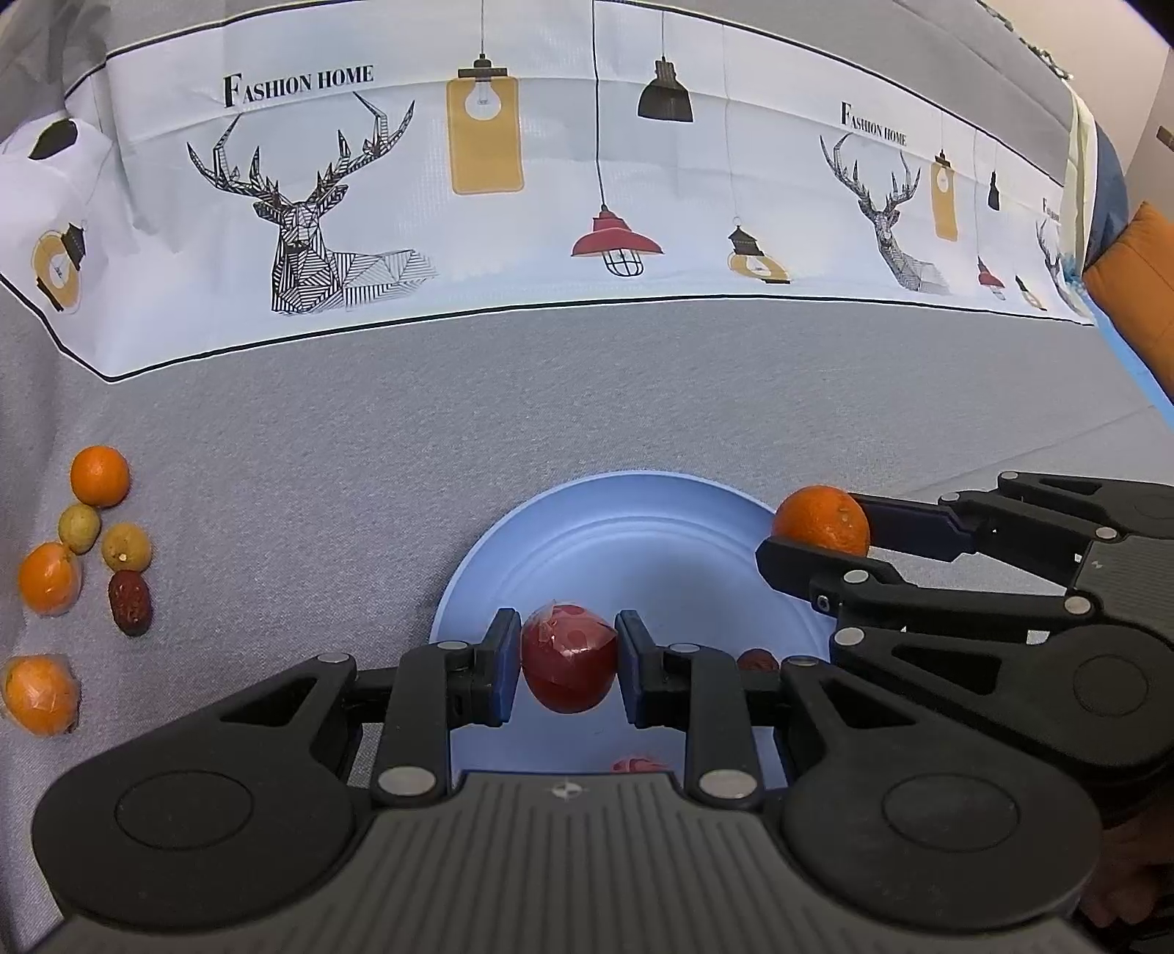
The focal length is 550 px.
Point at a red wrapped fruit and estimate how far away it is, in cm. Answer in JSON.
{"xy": [569, 665], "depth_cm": 13.3}
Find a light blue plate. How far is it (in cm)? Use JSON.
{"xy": [587, 529], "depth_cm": 26.0}
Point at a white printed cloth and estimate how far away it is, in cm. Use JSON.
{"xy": [513, 220], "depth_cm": 40.6}
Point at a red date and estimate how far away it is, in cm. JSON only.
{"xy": [131, 602], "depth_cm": 19.1}
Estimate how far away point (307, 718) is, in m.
0.07
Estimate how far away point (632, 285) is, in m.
0.41
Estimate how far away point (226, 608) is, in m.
0.22
